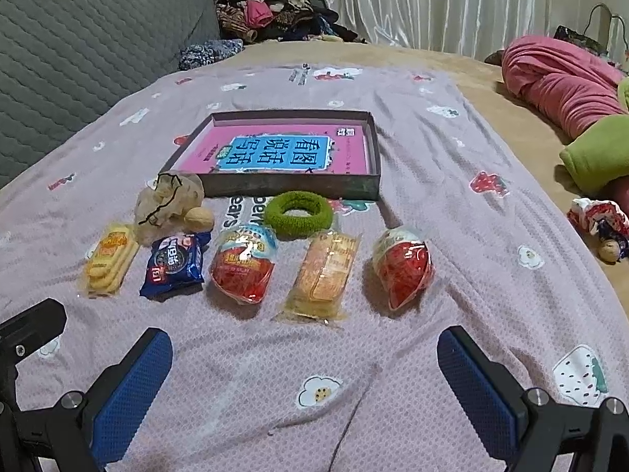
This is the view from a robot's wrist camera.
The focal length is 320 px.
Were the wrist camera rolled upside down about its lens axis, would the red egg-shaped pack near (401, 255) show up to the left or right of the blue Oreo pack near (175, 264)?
Left.
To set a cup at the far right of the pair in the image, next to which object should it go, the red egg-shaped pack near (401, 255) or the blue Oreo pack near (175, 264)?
The red egg-shaped pack.
